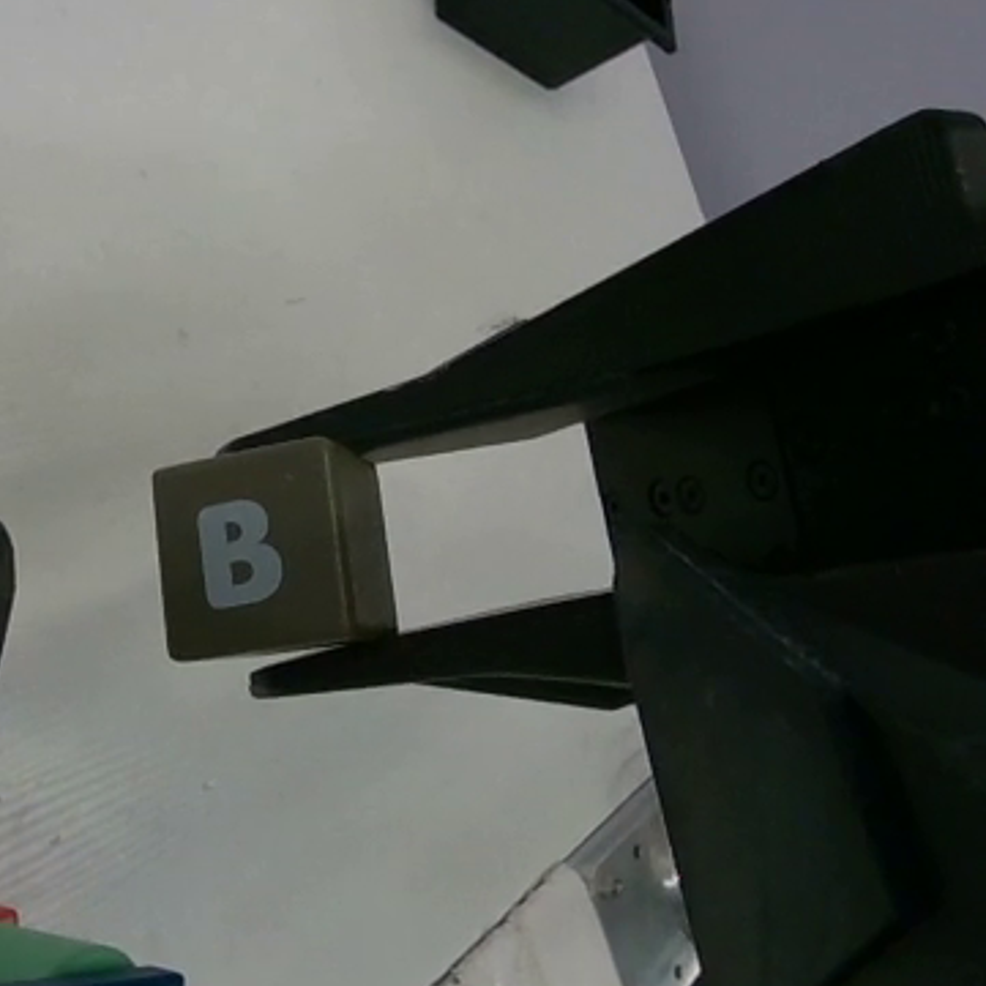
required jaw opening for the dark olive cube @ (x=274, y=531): 1.4 inches
